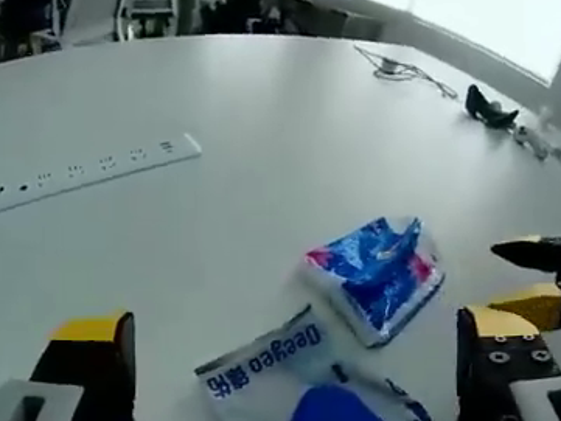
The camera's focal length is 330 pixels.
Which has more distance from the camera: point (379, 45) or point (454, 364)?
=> Point (379, 45)
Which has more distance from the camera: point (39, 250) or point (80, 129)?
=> Point (80, 129)
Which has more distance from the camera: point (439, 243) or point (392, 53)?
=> Point (392, 53)
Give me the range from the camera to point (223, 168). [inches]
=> 15.9 in
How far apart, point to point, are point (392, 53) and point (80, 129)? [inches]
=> 50.6 in
